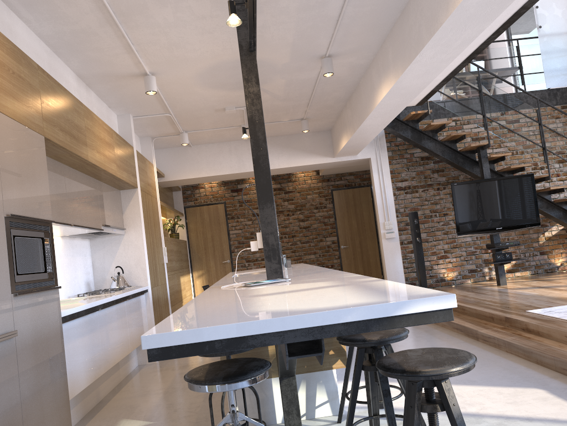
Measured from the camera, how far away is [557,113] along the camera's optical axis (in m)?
8.01

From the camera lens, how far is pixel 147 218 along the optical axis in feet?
19.6

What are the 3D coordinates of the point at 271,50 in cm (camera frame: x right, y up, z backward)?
(-11, 153, -442)

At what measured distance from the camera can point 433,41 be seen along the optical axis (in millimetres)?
3519

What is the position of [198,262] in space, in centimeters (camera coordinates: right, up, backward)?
(-160, -78, -926)

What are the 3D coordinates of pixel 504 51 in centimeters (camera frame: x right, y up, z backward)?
(367, 279, -814)

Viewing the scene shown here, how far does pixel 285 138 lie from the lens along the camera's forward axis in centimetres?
774

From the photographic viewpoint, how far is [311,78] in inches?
208

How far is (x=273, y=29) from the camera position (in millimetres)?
4005

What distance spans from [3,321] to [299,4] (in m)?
2.85

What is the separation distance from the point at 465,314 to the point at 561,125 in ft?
11.1

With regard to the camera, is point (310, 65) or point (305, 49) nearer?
point (305, 49)

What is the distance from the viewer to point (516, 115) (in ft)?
22.8

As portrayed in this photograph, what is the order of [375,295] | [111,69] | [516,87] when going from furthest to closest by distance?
1. [516,87]
2. [111,69]
3. [375,295]

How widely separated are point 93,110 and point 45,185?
1.96 meters

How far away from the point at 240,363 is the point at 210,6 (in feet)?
8.55

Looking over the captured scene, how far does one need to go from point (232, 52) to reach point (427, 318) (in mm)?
3628

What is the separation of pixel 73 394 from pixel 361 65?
13.0 ft

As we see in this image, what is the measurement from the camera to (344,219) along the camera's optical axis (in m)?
9.47

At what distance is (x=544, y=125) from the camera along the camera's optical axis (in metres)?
6.95

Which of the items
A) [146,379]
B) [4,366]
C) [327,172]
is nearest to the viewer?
[4,366]

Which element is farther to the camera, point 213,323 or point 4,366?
point 4,366

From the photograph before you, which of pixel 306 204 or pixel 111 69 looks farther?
pixel 306 204
